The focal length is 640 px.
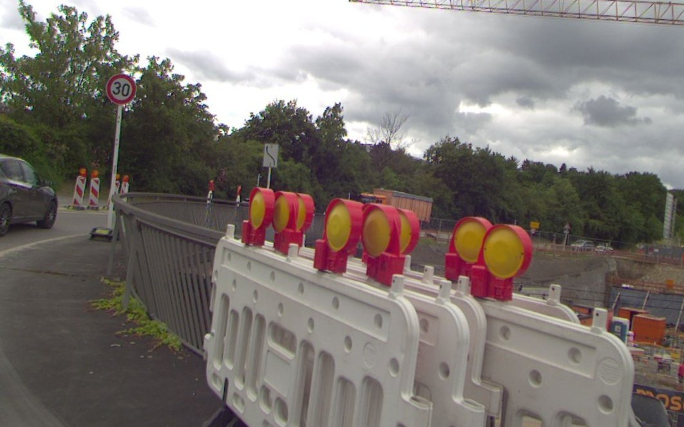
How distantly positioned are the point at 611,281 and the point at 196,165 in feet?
158

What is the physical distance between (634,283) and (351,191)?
32778 mm

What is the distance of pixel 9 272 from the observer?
306 inches

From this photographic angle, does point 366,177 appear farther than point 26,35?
Yes

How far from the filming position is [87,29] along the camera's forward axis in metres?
38.1

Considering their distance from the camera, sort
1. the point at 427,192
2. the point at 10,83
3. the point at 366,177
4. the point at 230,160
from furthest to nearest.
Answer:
the point at 427,192 > the point at 366,177 > the point at 230,160 > the point at 10,83

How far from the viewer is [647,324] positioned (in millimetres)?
55003

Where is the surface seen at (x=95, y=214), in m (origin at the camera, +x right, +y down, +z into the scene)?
(-8.68, 0.02, 22.75)

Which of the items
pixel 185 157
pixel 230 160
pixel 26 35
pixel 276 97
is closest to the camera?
pixel 26 35

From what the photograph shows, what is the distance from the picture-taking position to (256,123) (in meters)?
63.2

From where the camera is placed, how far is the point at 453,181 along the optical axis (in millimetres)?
78352

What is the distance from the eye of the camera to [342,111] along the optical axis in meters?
70.2

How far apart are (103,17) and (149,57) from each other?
17.9ft

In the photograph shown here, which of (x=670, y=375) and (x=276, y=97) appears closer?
(x=670, y=375)

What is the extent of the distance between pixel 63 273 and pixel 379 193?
53832 mm

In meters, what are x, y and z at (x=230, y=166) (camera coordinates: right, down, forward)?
(-8.56, -3.50, 49.11)

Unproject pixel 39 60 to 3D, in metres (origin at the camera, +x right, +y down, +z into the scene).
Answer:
(-17.36, -8.47, 36.94)

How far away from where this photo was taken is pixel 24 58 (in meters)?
38.7

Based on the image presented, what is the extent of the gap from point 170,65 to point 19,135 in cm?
1626

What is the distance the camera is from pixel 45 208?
1446 centimetres

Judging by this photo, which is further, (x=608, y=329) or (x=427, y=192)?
(x=427, y=192)

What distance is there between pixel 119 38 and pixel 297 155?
83.2ft

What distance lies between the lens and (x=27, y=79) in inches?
1442
